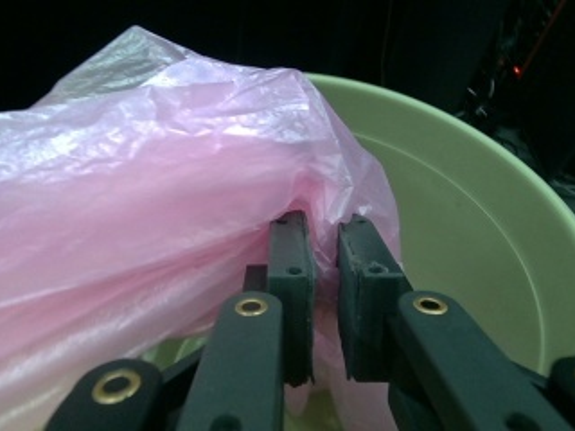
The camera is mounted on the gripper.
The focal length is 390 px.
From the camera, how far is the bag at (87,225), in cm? 10 centimeters.
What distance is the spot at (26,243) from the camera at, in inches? 4 inches.
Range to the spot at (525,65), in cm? 175 centimeters.
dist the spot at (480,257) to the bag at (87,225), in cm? 20 centimeters.
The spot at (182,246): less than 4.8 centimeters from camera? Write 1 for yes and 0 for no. 0
